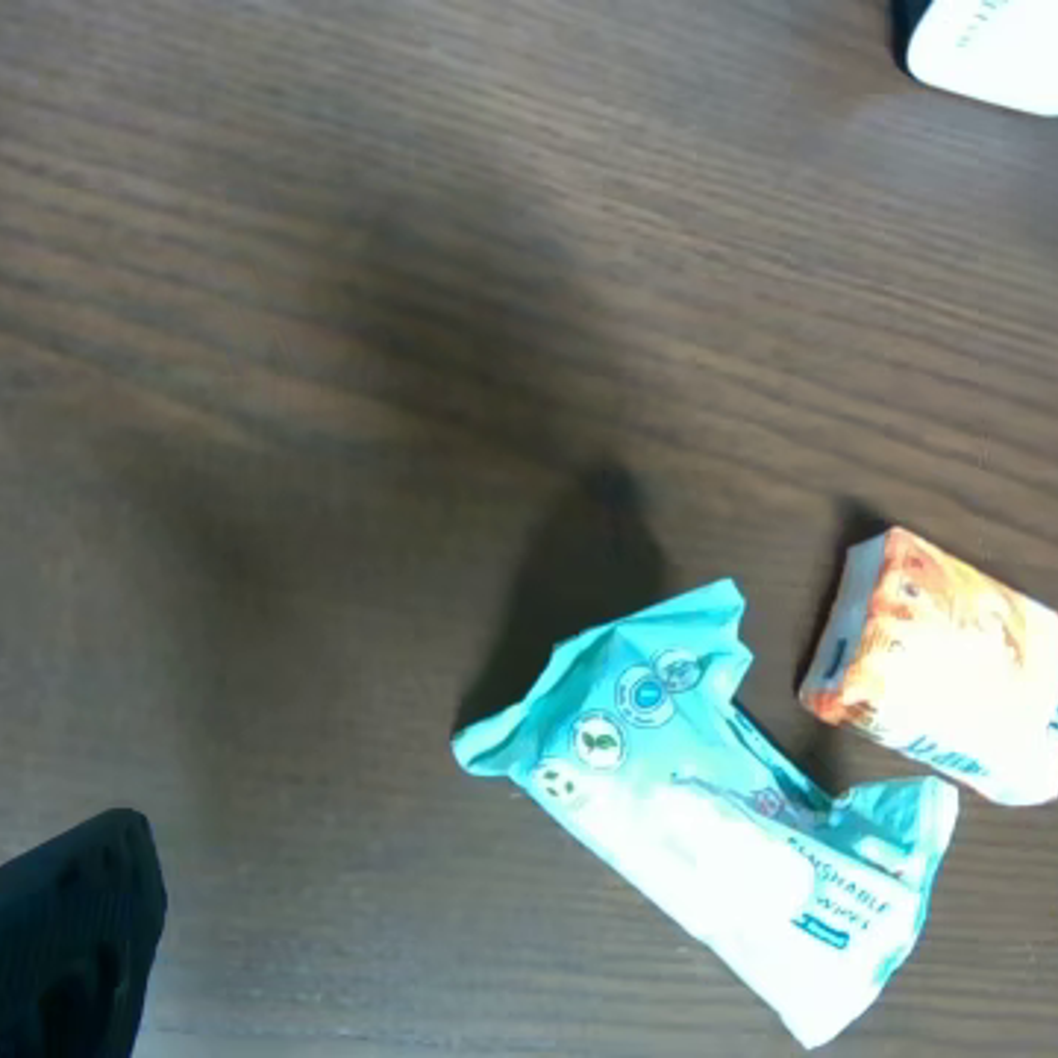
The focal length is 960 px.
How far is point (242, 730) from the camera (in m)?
0.226
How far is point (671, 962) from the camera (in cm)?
24.2
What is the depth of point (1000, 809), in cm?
28.4
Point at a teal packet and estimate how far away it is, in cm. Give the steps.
Position in the image: (789, 871)
Endpoints: (561, 644), (916, 934)
Apparent size = √((916 − 561)² + (934 − 644)²) = 458 px
Actual size ≈ 10.6 cm
Distance from the camera = focal length × actual size / apparent size = 960 × 10.6 / 458 = 22.2 cm
